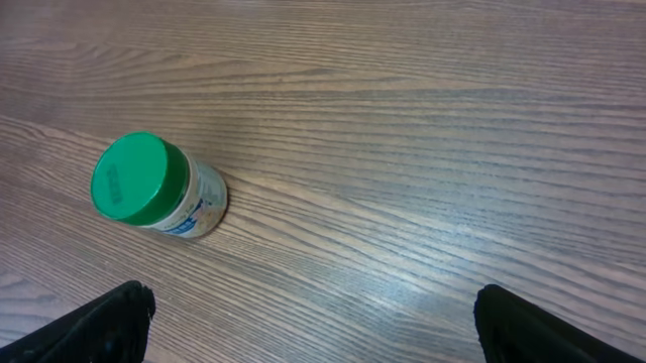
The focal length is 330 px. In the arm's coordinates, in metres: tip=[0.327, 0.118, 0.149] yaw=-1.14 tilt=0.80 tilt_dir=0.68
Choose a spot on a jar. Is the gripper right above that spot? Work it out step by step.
Jar: at (157, 192)
Spot straight below the gripper: (372, 297)
Offset right in the image ≈ -0.131 m
Offset up in the image ≈ 0.065 m
Image right, in the arm's axes = (cos(yaw), sin(yaw)) = (cos(-1.14), sin(-1.14)) = (0.418, -0.909)
Image up, in the arm's axes = (-sin(yaw), cos(yaw)) = (0.909, 0.418)
Move = offset right × image right + offset up × image up = -0.131 × (0.418, -0.909) + 0.065 × (0.909, 0.418) = (0.004, 0.146) m
New position = tip + move = (0.327, 0.118) + (0.004, 0.146) = (0.331, 0.264) m
Length of the move = √(0.004² + 0.146²) = 0.146 m
Lined up (within 0.02 m)? 0.146 ≥ 0.02, so no
